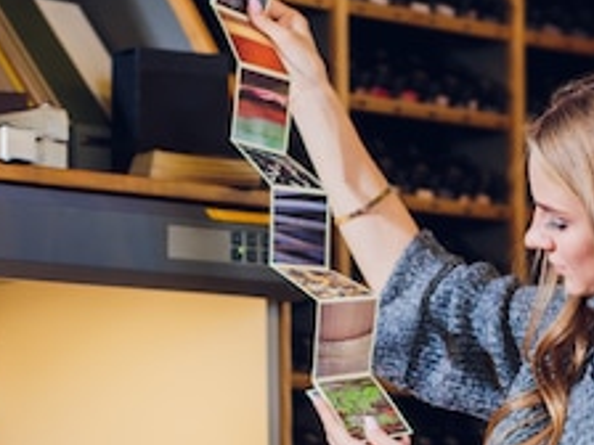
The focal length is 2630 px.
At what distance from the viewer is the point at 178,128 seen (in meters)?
3.62

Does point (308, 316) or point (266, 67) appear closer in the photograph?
point (266, 67)

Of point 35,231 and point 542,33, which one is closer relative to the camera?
point 35,231

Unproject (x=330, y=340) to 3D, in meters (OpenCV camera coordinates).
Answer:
(0.04, 0.14, 3.09)

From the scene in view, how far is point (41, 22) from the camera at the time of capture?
3732mm

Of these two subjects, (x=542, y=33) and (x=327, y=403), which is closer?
(x=327, y=403)

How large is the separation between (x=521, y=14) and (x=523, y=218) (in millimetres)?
351

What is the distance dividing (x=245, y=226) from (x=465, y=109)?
959 mm

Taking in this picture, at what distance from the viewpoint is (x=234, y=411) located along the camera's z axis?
12.0 ft

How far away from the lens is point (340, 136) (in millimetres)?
3235

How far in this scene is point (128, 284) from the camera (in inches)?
135

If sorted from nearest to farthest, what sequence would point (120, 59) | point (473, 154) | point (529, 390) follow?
point (529, 390) < point (120, 59) < point (473, 154)

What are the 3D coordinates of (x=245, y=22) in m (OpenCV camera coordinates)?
(-0.06, -0.24, 3.21)

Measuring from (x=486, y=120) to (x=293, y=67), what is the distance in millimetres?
1306

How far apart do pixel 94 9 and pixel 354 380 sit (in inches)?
38.6

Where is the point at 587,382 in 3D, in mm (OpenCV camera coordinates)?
(309, 171, 2820)

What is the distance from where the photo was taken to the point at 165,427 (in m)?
3.67

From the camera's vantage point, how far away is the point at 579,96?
9.29ft

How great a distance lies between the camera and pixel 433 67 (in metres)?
4.53

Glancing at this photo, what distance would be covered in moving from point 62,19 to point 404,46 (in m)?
0.95

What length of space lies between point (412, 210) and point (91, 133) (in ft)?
2.93

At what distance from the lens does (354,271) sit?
4170 millimetres

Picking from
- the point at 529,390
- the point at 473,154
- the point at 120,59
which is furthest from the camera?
the point at 473,154
